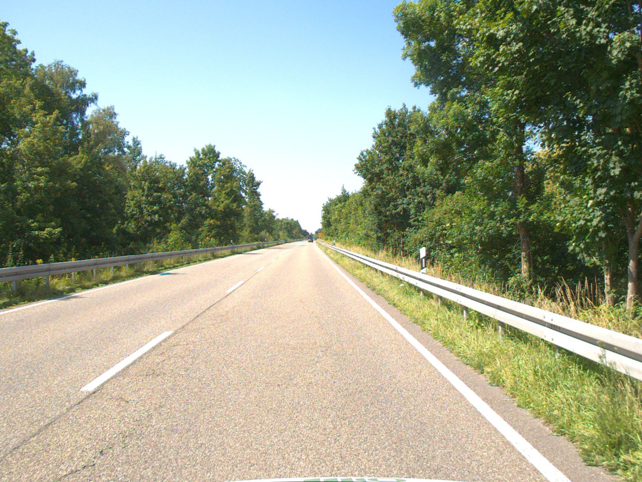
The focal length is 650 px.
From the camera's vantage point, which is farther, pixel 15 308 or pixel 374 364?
pixel 15 308

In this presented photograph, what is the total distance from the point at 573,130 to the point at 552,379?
8694mm

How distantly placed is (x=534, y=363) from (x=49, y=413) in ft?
15.0

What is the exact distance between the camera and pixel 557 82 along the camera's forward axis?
12.8 m

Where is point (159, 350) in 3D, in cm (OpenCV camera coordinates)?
(-222, 143, 889)

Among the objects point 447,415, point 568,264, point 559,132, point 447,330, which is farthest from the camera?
point 568,264

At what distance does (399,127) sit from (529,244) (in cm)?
2332

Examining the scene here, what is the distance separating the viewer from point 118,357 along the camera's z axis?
8.38 m

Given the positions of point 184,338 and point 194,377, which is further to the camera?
point 184,338

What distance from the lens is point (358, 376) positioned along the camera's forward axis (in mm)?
7373

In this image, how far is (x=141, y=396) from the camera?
632cm

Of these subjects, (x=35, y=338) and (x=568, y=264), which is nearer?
(x=35, y=338)

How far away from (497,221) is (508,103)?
284 inches

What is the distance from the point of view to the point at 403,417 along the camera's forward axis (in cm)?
571

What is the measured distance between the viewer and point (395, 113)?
44.7 m

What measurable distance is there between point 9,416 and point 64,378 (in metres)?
1.45

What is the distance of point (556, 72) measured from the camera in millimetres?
13008

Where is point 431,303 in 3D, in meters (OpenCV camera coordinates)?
(2.21, 1.19, 12.95)

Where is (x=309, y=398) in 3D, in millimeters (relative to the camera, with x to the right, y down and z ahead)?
(-112, 1456, 6284)

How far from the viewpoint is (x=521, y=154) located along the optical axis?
22.3 m

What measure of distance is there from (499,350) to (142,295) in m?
12.2

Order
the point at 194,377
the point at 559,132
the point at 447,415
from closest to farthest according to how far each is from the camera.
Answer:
the point at 447,415 → the point at 194,377 → the point at 559,132

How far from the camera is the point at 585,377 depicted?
245 inches
